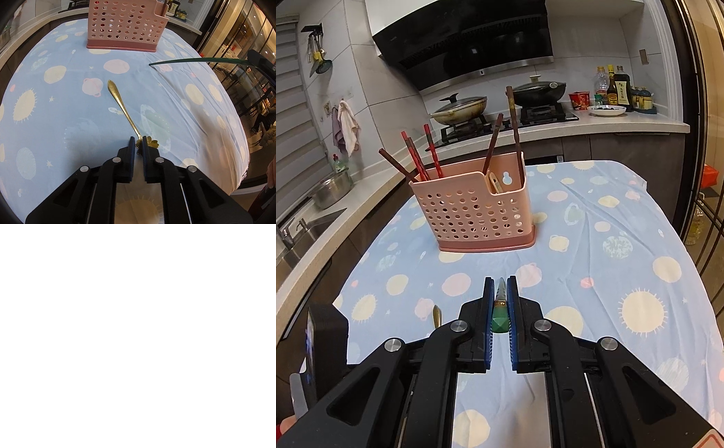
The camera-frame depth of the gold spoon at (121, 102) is 149 mm.
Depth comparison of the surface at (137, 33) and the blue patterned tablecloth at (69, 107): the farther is the surface at (137, 33).
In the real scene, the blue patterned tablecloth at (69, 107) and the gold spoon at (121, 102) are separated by 76 mm, point to point.
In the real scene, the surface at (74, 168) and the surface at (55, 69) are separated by 180 mm, point to point.
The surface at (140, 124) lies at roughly 140 mm from the camera.
